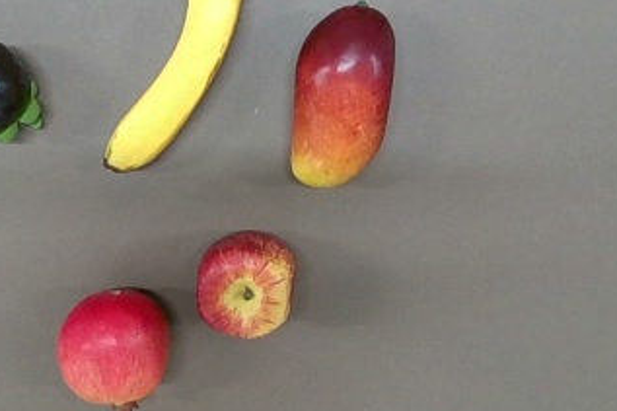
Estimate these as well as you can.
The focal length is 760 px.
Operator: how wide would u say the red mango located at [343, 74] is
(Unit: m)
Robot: 0.059 m
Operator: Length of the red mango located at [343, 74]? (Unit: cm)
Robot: 11.3 cm
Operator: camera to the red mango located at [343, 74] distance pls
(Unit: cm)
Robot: 46.5 cm
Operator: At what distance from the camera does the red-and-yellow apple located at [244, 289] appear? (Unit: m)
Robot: 0.495 m
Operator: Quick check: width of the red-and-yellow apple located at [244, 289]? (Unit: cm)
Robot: 6.1 cm
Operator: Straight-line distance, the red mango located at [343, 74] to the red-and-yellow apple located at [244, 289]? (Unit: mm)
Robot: 153 mm
